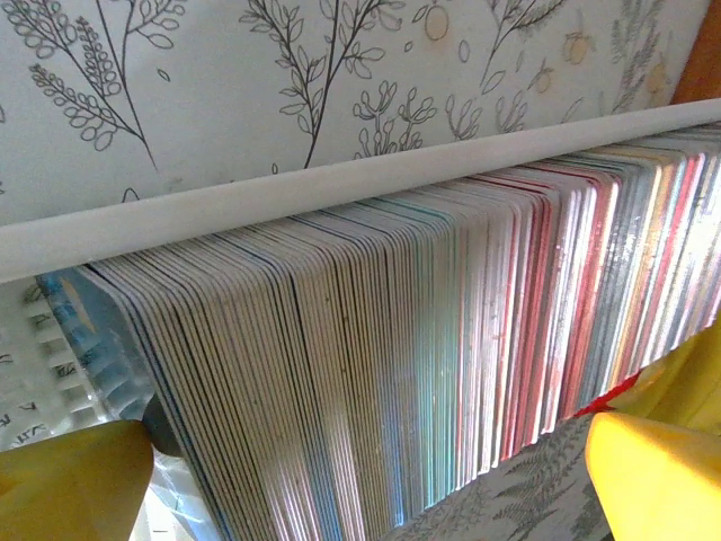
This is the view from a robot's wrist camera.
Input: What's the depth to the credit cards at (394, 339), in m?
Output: 0.086 m
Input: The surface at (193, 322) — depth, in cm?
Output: 6.4 cm
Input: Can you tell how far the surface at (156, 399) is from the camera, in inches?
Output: 2.7 in
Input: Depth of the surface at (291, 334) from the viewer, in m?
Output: 0.073 m
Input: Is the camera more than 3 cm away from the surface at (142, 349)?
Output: yes
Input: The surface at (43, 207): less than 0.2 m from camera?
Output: yes
